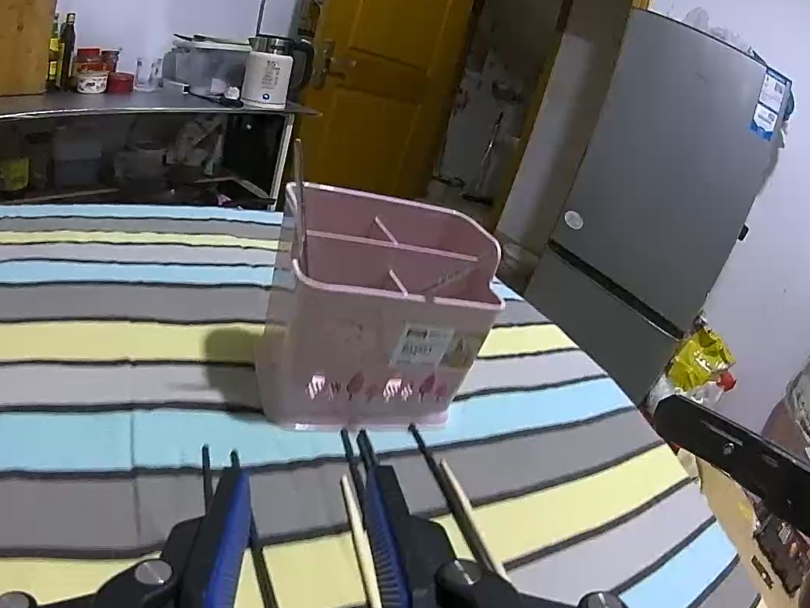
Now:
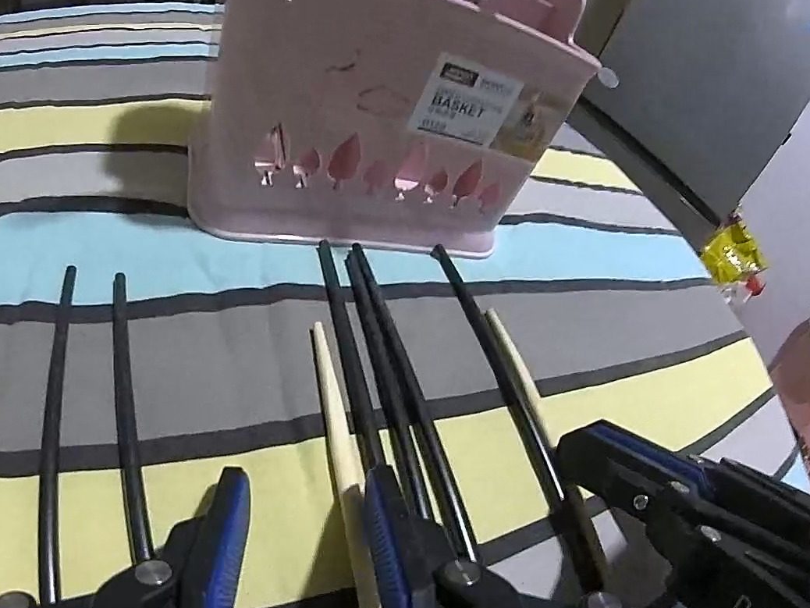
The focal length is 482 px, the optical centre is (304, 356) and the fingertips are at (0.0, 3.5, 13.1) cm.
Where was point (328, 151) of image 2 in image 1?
[346, 381]
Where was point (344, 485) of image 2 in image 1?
[361, 556]
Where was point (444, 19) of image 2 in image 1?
[406, 307]
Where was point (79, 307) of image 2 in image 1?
[214, 469]
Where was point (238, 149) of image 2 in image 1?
[297, 383]
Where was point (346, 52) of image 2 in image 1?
[355, 330]
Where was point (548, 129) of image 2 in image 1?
[474, 349]
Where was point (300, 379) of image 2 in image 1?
[336, 505]
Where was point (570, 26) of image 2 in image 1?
[490, 273]
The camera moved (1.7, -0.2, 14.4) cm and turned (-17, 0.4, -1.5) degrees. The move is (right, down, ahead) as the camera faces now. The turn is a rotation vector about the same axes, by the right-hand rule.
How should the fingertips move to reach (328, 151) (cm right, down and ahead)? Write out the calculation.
In image 1: (346, 381)
Lens distortion: too large to triangulate
Depth ≈ 16.3 cm
Right of the camera ≈ 0.9 cm
Down from the camera ≈ -7.4 cm
Offset = (right, down, depth) - fingertips = (0.9, -7.4, 16.3) - (0.0, 3.5, 13.1) = (0.9, -10.9, 3.2) cm
Between the fingers? no
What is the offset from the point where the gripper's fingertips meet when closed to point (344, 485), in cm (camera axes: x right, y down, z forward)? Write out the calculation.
In image 1: (361, 556)
Lens distortion: too large to triangulate
Depth ≈ 13.2 cm
Right of the camera = (x - centre x) · depth / focal length = (344 - 304) · 13.2 / 482 = 1.1 cm
Down from the camera = (y - centre y) · depth / focal length = (485 - 356) · 13.2 / 482 = 3.5 cm
Offset = (right, down, depth) - fingertips = (1.1, 3.5, 13.2) - (0.0, 3.5, 13.1) = (1.1, 0.0, 0.1) cm
Between the fingers? yes
